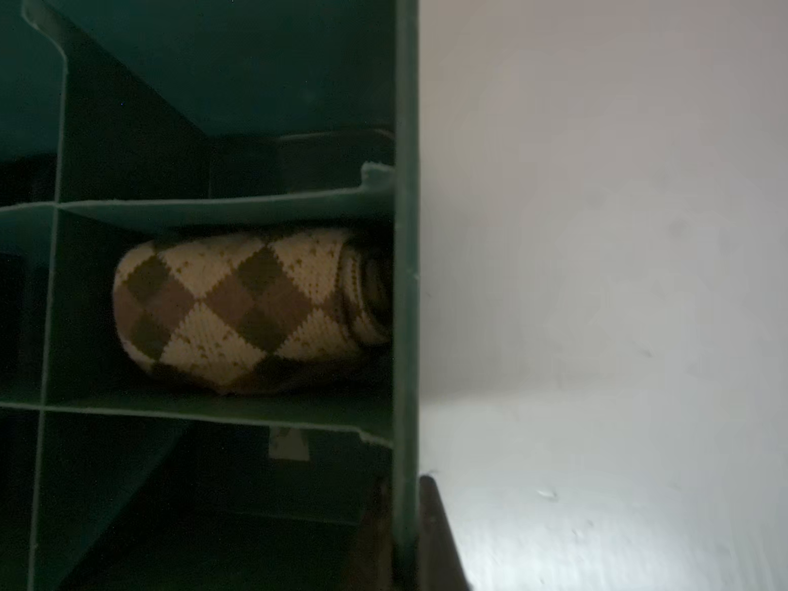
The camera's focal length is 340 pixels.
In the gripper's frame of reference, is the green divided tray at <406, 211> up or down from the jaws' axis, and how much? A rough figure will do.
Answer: Around 72 millimetres up, I think.
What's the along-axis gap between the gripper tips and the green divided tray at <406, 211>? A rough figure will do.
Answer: The green divided tray at <406, 211>: 9 millimetres.
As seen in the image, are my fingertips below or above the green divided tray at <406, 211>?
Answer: In the image, the fingertips are below the green divided tray at <406, 211>.
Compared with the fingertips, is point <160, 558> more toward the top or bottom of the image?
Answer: Point <160, 558> is closer to the bottom edge than the fingertips.
